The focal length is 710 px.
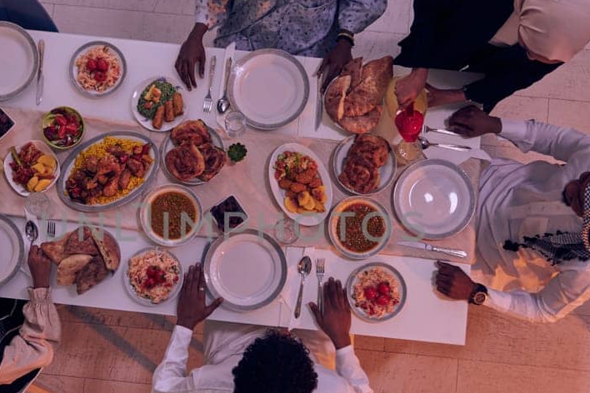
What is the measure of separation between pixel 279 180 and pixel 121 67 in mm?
740

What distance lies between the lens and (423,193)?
271 cm

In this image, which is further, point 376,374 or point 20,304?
point 376,374

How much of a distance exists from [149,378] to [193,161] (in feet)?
4.57

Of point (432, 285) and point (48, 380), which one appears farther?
point (48, 380)

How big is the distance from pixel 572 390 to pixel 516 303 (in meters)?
1.04

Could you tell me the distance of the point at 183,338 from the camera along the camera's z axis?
2.59m

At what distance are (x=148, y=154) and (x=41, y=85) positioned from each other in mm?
499

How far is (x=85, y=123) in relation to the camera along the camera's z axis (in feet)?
8.61

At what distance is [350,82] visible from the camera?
2.63 m

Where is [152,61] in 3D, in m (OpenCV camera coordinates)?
(-0.55, -0.52, 2.70)

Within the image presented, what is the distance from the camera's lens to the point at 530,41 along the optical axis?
8.00 feet

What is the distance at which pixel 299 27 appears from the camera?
2.93 meters

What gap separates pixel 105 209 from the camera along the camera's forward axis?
8.39 feet

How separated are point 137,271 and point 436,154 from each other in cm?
119

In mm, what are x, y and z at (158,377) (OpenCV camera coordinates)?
(-506, 668, 2558)

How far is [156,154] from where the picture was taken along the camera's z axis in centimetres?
263

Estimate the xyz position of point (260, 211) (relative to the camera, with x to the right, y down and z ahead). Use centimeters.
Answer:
(-13, 6, 263)

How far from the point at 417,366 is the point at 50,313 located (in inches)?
72.6

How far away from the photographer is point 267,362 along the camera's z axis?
224 centimetres
